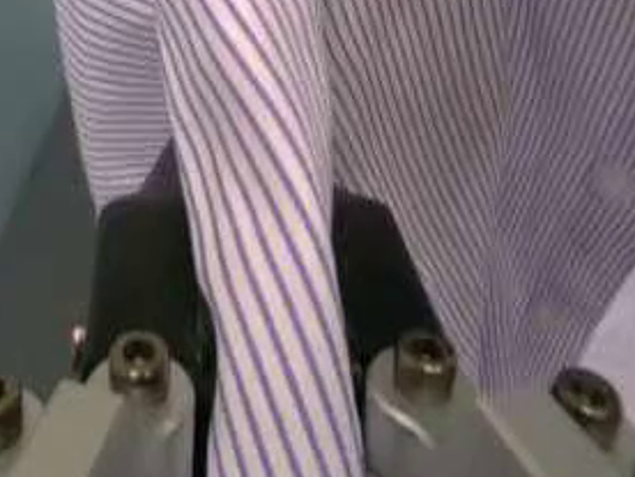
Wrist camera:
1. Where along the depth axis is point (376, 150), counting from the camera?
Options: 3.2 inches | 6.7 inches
6.7 inches
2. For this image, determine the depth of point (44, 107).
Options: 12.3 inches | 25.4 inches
25.4 inches
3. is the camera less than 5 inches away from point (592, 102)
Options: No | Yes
No
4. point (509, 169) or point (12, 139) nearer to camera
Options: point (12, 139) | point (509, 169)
point (509, 169)
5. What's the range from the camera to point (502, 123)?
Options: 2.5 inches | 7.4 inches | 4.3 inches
7.4 inches
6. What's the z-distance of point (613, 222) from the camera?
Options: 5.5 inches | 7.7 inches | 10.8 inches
7.7 inches
